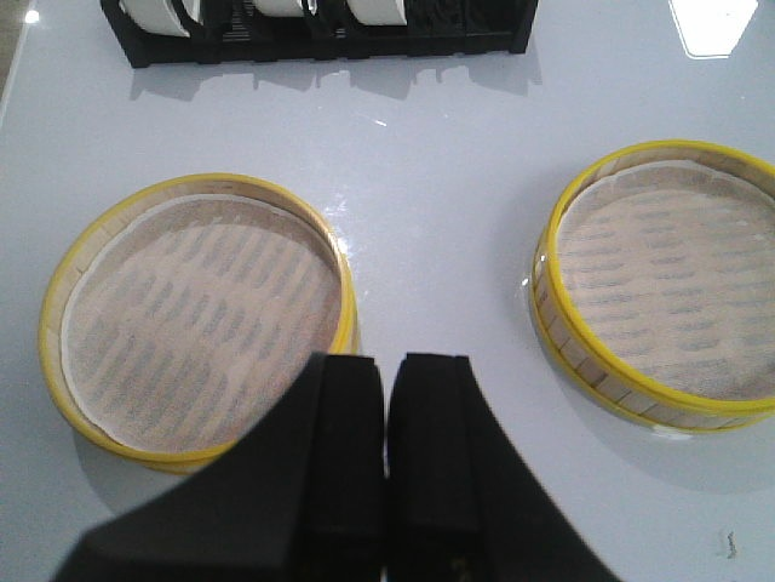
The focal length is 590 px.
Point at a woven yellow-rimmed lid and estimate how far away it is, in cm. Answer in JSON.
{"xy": [195, 297], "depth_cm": 46.6}
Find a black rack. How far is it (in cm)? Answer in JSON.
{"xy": [442, 27], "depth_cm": 59.2}
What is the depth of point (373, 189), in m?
0.539
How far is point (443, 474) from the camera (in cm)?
8.1
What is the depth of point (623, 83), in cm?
58.8
